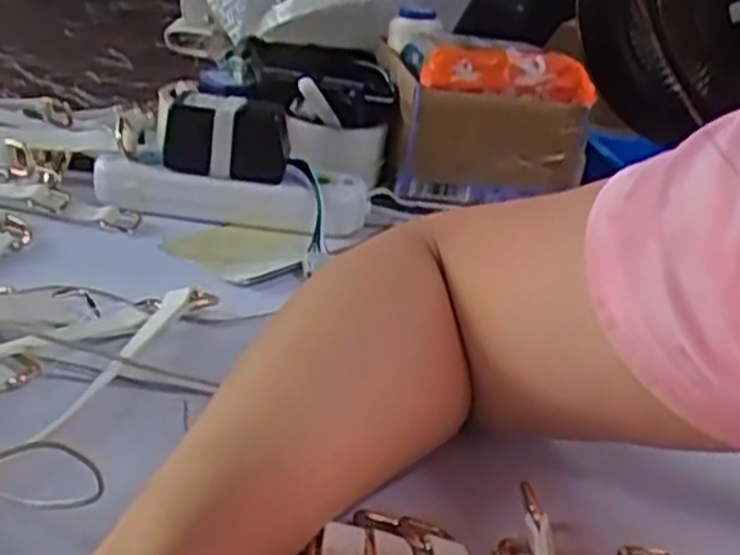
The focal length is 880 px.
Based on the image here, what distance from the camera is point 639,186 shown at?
30.3 cm

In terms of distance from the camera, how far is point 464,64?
0.62m

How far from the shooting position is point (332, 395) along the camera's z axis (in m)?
0.30

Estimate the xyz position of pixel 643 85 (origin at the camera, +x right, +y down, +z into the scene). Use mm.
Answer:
(297, -209, 949)

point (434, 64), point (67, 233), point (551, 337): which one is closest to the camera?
point (551, 337)

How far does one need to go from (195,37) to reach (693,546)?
2.556 ft

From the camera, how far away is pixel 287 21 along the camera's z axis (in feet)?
2.31

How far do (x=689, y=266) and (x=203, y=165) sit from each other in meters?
0.35

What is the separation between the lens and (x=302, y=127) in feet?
2.03

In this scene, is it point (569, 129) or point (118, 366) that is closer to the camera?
point (118, 366)

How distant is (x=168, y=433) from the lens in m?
0.38

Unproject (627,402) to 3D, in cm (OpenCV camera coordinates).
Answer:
(9.7, 4.7, 32.8)

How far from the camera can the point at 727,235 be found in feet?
0.86

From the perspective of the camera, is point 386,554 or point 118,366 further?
point 118,366

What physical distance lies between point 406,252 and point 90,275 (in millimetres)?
194

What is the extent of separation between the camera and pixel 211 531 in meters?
0.23

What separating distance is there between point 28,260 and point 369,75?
12.29 inches

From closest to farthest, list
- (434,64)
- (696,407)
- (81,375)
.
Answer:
(696,407) → (81,375) → (434,64)

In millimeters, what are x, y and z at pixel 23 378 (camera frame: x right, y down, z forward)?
(-149, 43, 379)

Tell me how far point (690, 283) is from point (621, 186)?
0.05 metres

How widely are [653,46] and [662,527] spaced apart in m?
0.71

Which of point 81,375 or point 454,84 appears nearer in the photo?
point 81,375

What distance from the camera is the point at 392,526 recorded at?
1.056 ft
